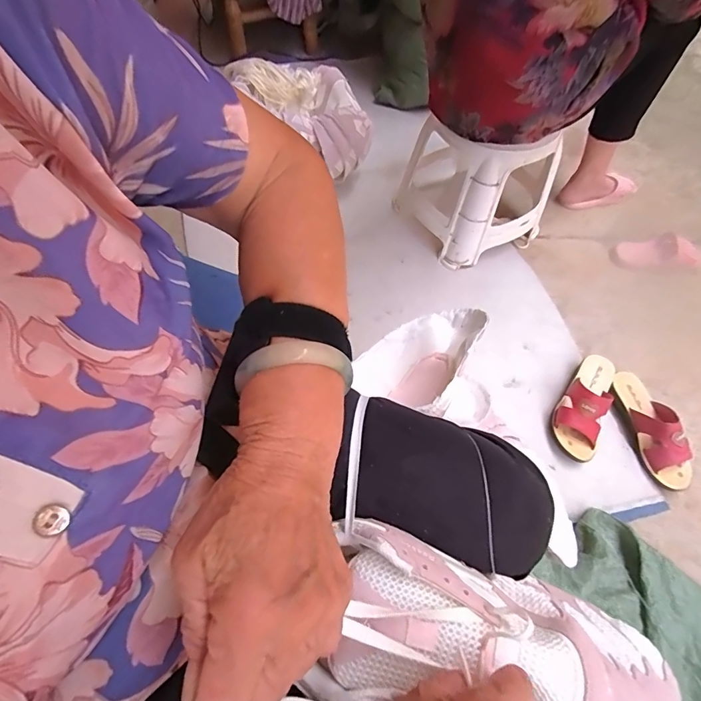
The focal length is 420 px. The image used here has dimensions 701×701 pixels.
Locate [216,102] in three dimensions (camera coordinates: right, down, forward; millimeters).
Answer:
(-71, -131, 219)

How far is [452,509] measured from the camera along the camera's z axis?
0.30 m

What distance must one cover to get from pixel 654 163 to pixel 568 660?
1445mm

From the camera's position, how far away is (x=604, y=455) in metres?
0.78

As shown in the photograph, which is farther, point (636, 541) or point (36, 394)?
point (636, 541)

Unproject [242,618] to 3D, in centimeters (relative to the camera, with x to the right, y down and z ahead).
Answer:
(-4.1, 10.2, 15.8)

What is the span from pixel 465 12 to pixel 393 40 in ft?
2.43

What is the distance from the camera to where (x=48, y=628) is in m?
0.18

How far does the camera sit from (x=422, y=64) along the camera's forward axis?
1181 millimetres

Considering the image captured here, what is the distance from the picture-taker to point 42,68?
152 mm

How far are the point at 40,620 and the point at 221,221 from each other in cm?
22.8

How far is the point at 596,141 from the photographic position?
0.97 m

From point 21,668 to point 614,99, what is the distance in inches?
48.55

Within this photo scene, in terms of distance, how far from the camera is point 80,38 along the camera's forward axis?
0.17 meters

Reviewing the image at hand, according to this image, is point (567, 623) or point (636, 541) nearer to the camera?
point (567, 623)

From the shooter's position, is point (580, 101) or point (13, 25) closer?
point (13, 25)

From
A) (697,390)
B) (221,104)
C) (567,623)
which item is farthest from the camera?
(697,390)

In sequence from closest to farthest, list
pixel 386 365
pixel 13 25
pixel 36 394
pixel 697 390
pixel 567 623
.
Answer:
pixel 13 25 < pixel 36 394 < pixel 567 623 < pixel 386 365 < pixel 697 390

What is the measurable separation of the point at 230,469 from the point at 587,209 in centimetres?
125.8

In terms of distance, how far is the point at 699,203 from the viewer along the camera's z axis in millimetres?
1217

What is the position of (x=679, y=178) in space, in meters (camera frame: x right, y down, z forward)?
(0.970, -0.507, 1.227)

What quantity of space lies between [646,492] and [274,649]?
832 mm

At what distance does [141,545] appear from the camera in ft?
0.74
